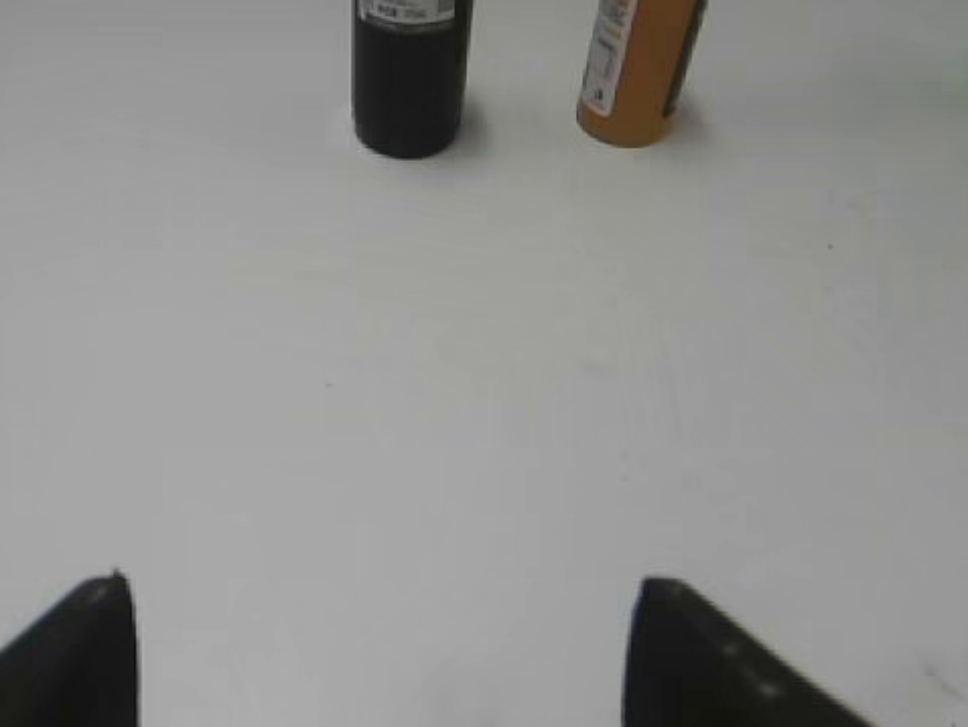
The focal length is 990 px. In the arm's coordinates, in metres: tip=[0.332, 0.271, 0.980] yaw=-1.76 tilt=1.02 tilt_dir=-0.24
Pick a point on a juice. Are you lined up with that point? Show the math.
Juice: at (415, 41)
Where the gripper would land, going straight down: below the image
Error right in the image ≈ 0.031 m
Error up in the image ≈ 0.369 m
Image right, in the arm's axes = (cos(yaw), sin(yaw)) = (cos(-1.76), sin(-1.76)) = (-0.188, -0.982)
Image up, in the arm's axes = (-sin(yaw), cos(yaw)) = (0.982, -0.188)
Move = error right × image right + error up × image up = 0.031 × (-0.188, -0.982) + 0.369 × (0.982, -0.188) = (0.357, -0.100) m
New position = tip + move = (0.332, 0.271) + (0.357, -0.100) = (0.689, 0.171) m
Length of the move = √(0.357² + (-0.100)²) = 0.371 m
Lined up (within 0.02 m)? 0.371 ≥ 0.02, so no
